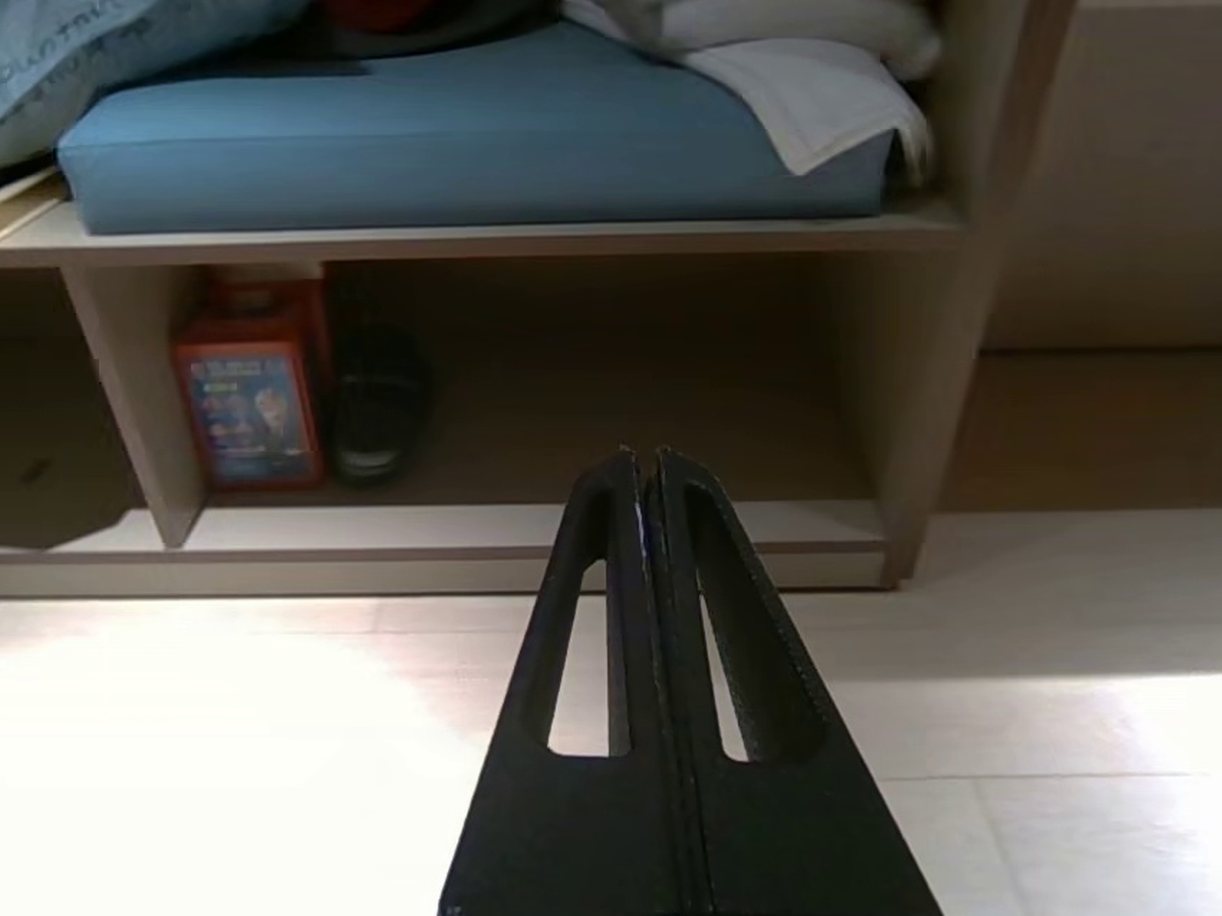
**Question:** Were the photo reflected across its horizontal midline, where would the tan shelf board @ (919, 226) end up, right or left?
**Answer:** right

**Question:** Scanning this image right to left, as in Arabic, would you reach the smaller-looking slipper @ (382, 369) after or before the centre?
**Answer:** after

